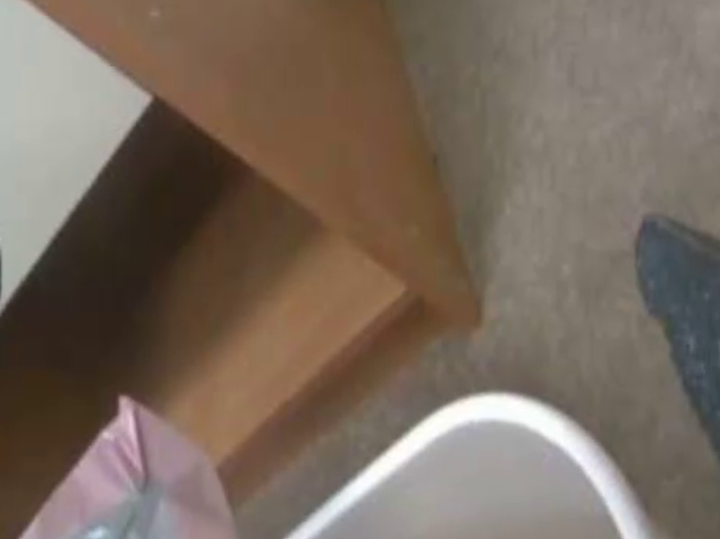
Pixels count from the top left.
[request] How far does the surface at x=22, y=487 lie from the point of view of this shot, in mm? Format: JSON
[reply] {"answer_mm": 658}
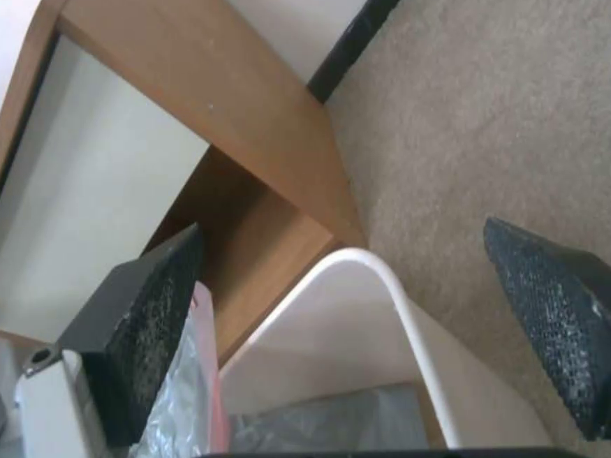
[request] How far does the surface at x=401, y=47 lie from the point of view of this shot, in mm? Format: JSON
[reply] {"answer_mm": 635}
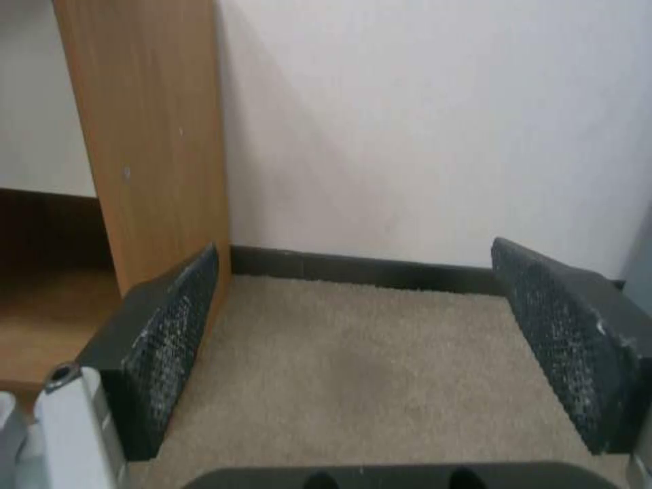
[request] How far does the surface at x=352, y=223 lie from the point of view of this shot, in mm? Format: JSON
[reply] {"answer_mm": 696}
